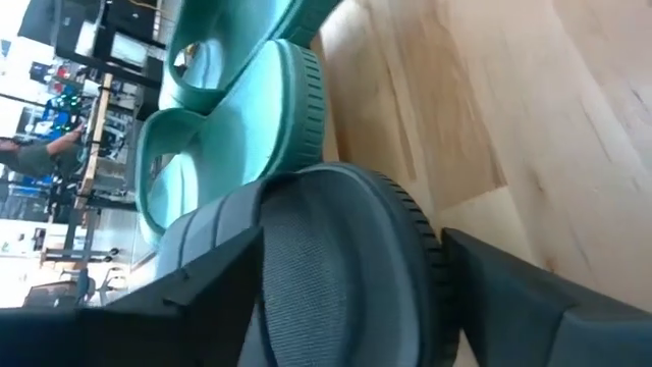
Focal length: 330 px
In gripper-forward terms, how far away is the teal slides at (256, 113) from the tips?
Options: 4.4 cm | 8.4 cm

8.4 cm

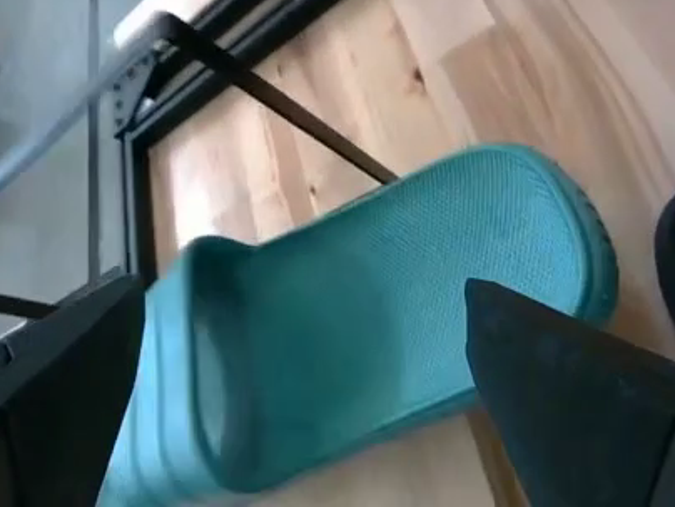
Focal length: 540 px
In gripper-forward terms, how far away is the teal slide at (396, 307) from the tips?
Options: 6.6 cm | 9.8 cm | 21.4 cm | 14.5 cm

6.6 cm

